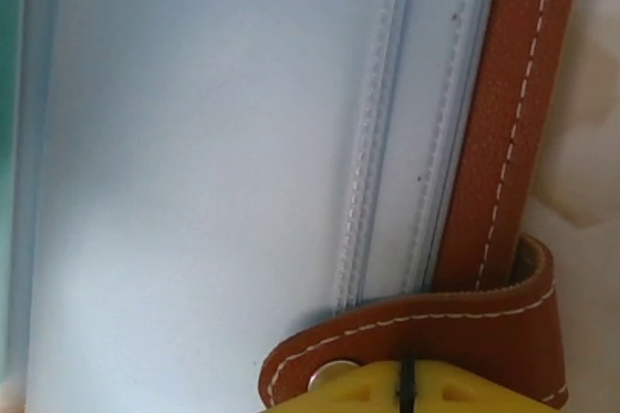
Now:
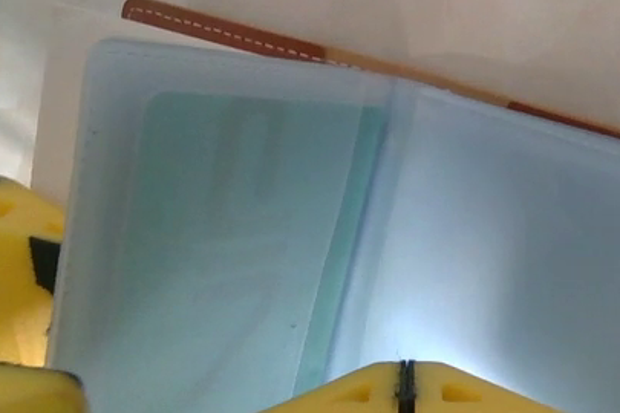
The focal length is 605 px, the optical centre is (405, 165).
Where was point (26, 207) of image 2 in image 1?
out of view
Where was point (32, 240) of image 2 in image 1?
out of view
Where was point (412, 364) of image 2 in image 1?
on the gripper
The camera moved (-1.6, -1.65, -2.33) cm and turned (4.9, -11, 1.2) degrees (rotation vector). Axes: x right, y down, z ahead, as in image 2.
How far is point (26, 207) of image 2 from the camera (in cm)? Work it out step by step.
In image 1: out of view, so can't triangulate
Depth ~ 10.5 cm
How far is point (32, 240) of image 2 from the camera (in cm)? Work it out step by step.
In image 1: out of view, so can't triangulate
Depth ~ 9.5 cm
